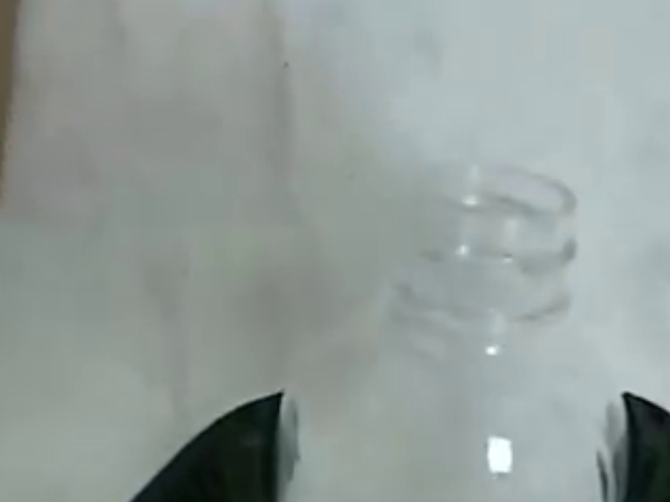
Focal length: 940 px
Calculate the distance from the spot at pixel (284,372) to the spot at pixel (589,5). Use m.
about 0.086 meters
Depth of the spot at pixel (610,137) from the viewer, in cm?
about 16.5 centimeters
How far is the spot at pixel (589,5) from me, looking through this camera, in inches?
about 6.5 inches
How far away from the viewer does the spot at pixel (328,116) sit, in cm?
about 17.4 centimeters
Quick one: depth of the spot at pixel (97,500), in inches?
about 7.3 inches
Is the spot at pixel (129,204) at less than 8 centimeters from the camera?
no
